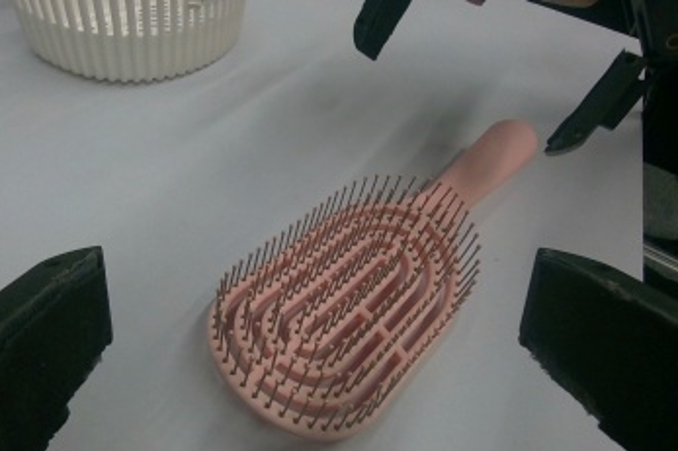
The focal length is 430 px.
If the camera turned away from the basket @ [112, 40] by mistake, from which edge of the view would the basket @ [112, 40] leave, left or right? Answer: left
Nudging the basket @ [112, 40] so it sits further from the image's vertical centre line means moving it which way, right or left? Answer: left
